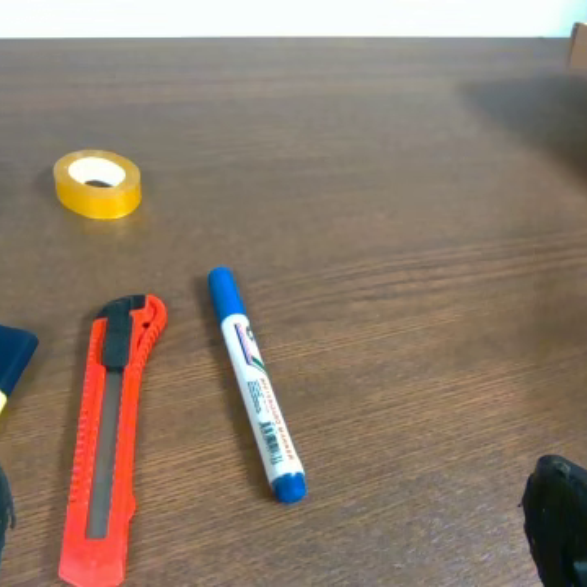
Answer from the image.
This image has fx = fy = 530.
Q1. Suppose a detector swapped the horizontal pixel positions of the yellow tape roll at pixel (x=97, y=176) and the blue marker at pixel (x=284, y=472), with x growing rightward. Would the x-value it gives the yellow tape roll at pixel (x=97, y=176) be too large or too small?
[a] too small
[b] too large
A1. b

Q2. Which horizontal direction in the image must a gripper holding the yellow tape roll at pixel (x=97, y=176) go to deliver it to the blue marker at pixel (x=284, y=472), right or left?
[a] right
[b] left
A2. a

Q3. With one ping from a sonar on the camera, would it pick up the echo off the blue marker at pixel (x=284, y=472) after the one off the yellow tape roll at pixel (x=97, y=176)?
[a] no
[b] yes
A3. a

